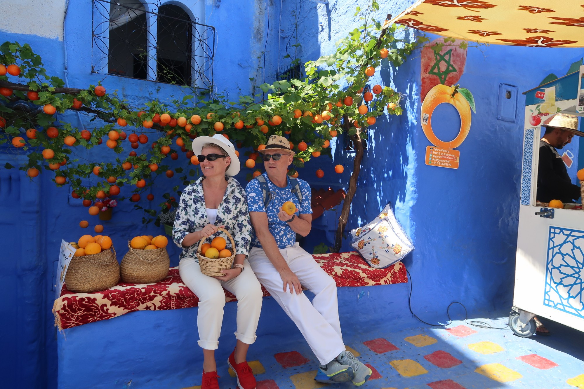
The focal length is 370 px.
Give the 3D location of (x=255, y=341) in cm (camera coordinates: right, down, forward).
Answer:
(-32, 128, 320)

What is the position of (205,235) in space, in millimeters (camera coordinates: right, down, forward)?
(-630, 297, 2674)

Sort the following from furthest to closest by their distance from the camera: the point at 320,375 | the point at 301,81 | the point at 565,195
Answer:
1. the point at 301,81
2. the point at 565,195
3. the point at 320,375

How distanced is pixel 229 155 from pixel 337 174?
2253 millimetres

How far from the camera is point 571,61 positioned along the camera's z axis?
466cm

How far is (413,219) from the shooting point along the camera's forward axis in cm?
380

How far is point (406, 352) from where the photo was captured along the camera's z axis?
323cm

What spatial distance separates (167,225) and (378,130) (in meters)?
2.73

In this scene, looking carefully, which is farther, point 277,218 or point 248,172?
point 248,172

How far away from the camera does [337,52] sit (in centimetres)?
422

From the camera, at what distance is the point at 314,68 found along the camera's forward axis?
14.5ft

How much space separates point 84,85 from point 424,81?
13.4 ft

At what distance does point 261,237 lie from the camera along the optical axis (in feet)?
9.61

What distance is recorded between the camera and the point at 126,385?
8.79 ft

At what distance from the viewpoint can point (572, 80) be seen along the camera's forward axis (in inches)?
130

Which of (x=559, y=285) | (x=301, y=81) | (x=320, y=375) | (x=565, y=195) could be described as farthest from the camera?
(x=301, y=81)

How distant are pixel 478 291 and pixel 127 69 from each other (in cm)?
526

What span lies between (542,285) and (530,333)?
509 mm

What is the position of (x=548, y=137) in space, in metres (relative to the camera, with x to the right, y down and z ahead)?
(2.71, -0.61, 3.89)

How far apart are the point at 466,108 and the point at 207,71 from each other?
358cm

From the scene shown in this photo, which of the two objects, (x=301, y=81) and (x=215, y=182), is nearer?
(x=215, y=182)

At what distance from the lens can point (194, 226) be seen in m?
2.91
